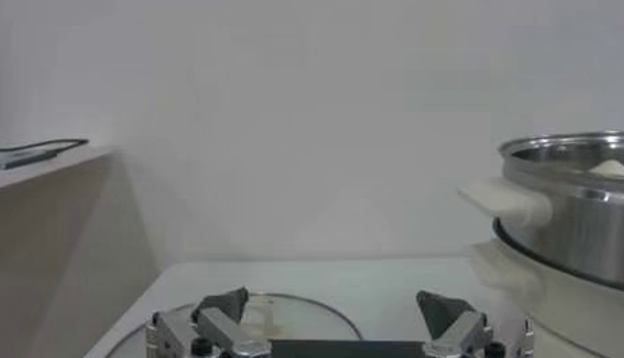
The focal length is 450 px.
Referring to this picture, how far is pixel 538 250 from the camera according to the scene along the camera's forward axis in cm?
33.0

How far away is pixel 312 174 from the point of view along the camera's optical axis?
0.716 metres

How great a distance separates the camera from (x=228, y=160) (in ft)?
2.365

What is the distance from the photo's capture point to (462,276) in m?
0.641

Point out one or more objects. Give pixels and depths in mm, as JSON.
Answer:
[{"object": "cover", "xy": [291, 312], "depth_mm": 561}]

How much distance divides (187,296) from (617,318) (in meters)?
0.509

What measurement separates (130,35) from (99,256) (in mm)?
372

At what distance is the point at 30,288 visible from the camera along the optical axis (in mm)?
786

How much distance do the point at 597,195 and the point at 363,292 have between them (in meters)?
0.378

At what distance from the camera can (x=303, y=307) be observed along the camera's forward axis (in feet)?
1.872

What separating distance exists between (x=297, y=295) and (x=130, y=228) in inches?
12.99

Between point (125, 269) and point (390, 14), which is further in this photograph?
point (125, 269)

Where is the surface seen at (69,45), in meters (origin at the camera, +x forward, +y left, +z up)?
(0.702, 0.379, 0.209)

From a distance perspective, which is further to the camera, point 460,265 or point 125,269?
point 125,269

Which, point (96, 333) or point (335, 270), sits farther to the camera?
point (96, 333)

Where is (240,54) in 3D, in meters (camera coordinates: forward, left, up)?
(0.688, 0.110, 0.190)

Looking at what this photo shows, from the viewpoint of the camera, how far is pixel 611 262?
10.99 inches

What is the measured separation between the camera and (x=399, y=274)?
658mm
